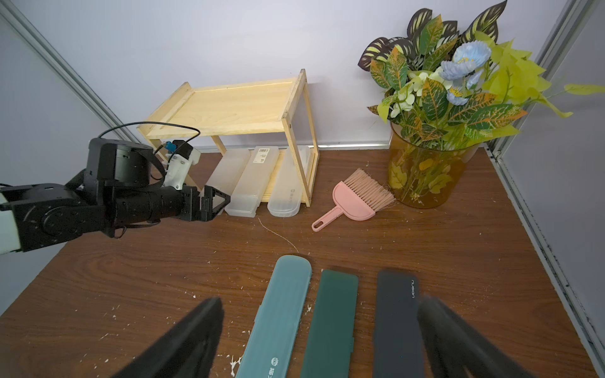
planar end effector move to the teal case near column 265, row 360	left 0.076 m and down 0.290 m
viewer distance to the teal case near column 265, row 360	0.337 m
